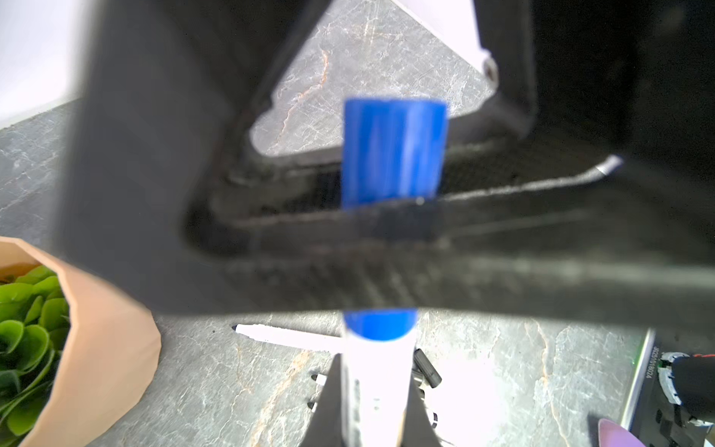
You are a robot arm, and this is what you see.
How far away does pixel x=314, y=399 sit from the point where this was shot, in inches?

9.8 in.

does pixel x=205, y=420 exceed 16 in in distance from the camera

No.

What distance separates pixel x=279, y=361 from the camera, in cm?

25.5 cm.

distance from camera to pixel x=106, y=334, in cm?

16.6 cm.

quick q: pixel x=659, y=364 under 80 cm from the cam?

Yes.

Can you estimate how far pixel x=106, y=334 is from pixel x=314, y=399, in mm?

169 mm.

